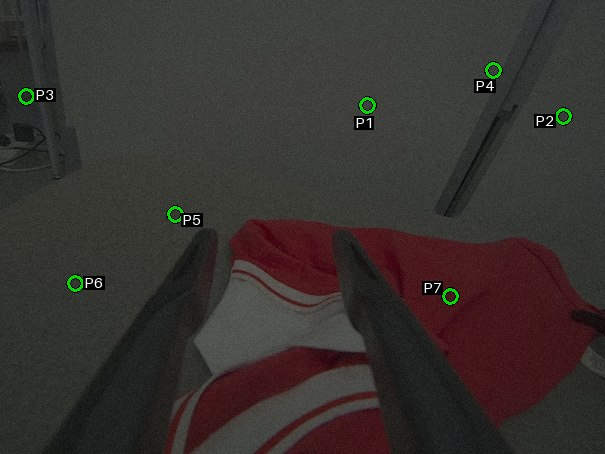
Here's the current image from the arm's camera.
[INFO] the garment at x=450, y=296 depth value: 25.7 cm
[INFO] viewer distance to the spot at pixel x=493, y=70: 59.6 cm
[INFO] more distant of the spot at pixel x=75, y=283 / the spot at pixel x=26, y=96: the spot at pixel x=26, y=96
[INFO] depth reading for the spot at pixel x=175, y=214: 31.8 cm
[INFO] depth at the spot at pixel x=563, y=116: 61.8 cm
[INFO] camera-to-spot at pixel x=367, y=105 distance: 65.9 cm
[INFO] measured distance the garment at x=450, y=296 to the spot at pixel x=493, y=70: 55.5 cm
